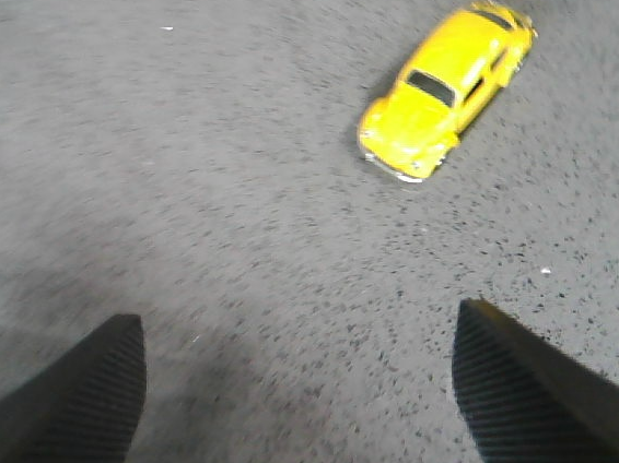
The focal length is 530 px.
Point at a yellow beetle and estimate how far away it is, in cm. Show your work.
Pixel: (469, 58)
Edge pixels: (380, 165), (510, 8)
Size in the image = √((510 - 380)² + (165 - 8)²) = 204 px
Actual size ≈ 10.7 cm
Distance = focal length · actual size / size in the image = 530 · 10.7 / 204 = 27.8 cm
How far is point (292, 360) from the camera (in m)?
0.280
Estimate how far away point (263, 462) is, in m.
0.266
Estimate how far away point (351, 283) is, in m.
0.288
